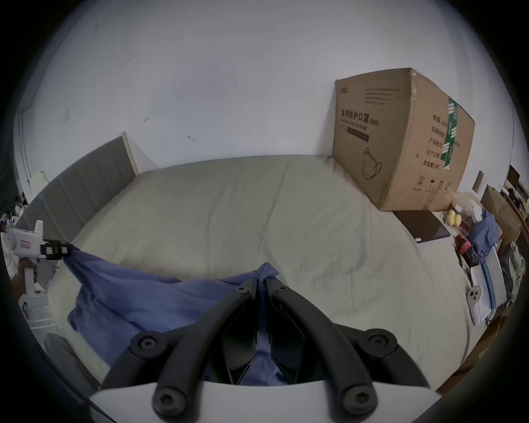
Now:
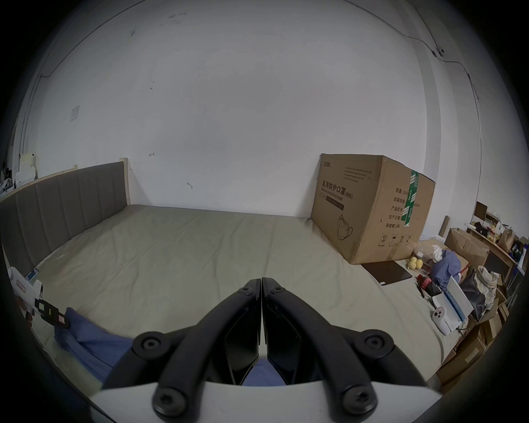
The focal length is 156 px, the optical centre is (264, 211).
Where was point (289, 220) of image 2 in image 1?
[306, 158]
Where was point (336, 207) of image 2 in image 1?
[359, 138]
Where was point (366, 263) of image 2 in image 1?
[399, 211]
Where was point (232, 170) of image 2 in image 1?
[233, 111]
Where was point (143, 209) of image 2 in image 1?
[150, 175]
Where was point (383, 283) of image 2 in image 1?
[418, 240]
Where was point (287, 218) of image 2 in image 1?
[304, 157]
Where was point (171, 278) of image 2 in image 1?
[163, 240]
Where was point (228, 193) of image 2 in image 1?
[233, 138]
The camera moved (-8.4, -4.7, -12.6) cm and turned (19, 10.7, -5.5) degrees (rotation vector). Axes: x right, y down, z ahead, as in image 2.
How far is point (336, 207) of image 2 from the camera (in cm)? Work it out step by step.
In image 1: (359, 138)
Lens distortion: too large to triangulate
Estimated depth ≈ 83.3 cm
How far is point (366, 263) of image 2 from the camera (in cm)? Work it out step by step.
In image 1: (399, 211)
Lens distortion: too large to triangulate
Estimated depth ≈ 63.7 cm
